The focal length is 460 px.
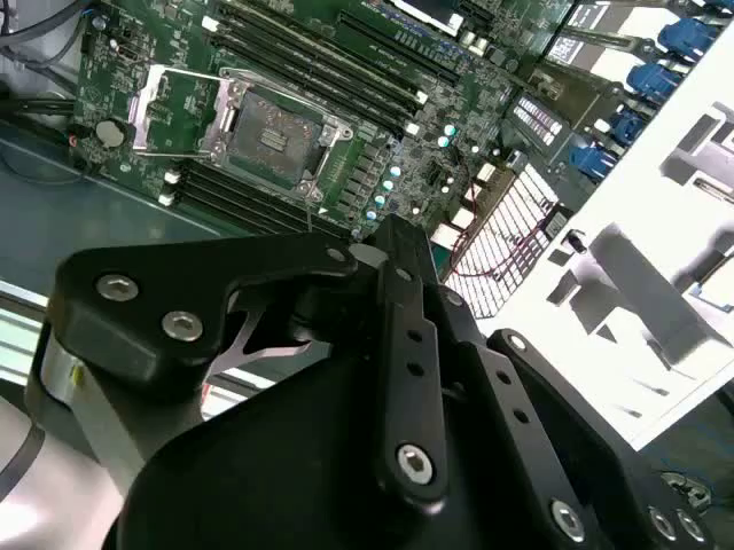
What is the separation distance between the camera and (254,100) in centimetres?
32.4

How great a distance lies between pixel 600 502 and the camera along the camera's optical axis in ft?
0.285

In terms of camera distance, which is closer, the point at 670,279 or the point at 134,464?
the point at 134,464

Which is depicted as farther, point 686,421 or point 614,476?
point 686,421

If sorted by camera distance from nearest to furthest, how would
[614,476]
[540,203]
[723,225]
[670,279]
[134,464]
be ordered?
[134,464], [614,476], [540,203], [723,225], [670,279]

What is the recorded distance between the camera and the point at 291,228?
37.9 centimetres

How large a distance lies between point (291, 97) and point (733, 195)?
13.49 inches

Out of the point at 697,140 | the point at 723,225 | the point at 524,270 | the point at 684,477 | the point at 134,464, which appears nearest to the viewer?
the point at 134,464

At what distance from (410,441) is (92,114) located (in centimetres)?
37.2

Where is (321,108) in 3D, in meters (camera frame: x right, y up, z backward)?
(-0.032, 0.118, -0.327)

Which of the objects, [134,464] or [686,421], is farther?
[686,421]

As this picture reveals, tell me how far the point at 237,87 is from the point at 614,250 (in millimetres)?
330

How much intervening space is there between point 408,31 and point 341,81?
5.6cm

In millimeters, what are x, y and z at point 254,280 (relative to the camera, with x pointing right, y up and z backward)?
(-23, -2, -94)

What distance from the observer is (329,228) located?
378 millimetres

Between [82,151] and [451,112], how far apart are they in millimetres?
286

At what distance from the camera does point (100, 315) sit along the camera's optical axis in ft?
0.227

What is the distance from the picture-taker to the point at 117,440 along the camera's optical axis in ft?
0.224

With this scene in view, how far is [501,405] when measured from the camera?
0.086m

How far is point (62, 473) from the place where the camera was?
39.7 cm

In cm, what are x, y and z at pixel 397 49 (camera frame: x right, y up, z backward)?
(2.2, 15.0, -30.5)

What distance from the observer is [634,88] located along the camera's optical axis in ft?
0.690

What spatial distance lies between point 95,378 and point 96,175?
1.156 feet
